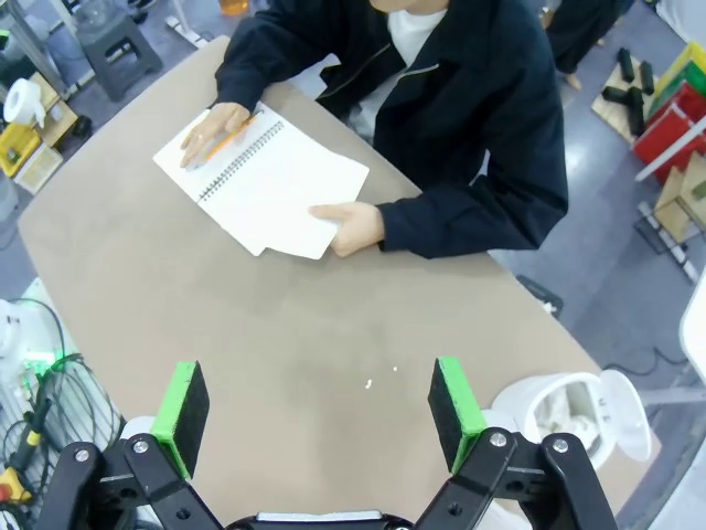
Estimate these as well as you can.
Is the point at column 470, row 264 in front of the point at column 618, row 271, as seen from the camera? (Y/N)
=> Y
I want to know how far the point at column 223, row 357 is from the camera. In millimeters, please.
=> The distance from the camera to the point at column 223, row 357 is 562 mm.
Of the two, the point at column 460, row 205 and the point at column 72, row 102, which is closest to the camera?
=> Comparing the point at column 460, row 205 and the point at column 72, row 102, the smaller distance from the camera belongs to the point at column 460, row 205.
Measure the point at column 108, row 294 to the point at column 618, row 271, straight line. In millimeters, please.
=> The vector from the point at column 108, row 294 to the point at column 618, row 271 has a length of 1850 mm.
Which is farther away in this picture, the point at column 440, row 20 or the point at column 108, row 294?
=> Seen from the camera, of the point at column 440, row 20 and the point at column 108, row 294 the further one is the point at column 108, row 294.
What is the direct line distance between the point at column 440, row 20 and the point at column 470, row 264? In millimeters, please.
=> The distance from the point at column 440, row 20 to the point at column 470, row 264 is 366 mm.
